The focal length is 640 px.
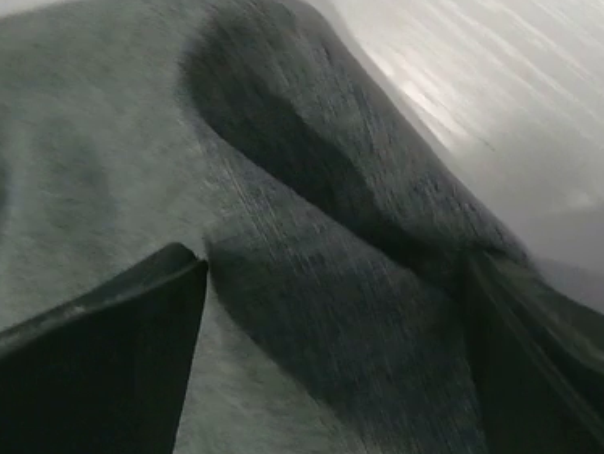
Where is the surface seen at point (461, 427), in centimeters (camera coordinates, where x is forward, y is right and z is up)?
(15.1, 3.8, -4.7)

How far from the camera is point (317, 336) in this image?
0.160 meters

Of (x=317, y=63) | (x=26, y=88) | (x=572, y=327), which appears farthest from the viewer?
(x=26, y=88)

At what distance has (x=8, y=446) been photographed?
68 mm

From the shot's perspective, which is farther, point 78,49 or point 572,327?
point 78,49

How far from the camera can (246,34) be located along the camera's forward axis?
162 mm

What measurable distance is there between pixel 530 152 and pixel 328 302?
60mm

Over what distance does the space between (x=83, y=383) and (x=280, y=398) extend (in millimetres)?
93

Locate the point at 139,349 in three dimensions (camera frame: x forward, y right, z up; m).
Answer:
(0.107, -0.026, -0.020)

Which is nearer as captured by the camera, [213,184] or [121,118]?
[213,184]

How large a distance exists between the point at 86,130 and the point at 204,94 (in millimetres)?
75

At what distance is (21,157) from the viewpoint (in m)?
0.237

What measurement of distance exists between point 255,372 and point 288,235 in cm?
4.0

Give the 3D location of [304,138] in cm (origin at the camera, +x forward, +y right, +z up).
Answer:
(16.1, 0.1, 2.3)

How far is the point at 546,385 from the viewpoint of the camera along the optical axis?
9.1 centimetres

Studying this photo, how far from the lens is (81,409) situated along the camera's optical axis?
0.279 feet

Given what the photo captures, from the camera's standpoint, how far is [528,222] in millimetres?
140

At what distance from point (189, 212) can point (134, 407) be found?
0.316ft

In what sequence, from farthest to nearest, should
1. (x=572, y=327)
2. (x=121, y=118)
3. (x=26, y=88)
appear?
(x=26, y=88)
(x=121, y=118)
(x=572, y=327)

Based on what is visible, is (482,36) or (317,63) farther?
(317,63)

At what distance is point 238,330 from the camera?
171mm

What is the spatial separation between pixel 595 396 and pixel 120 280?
0.081 meters

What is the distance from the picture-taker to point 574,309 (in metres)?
0.099
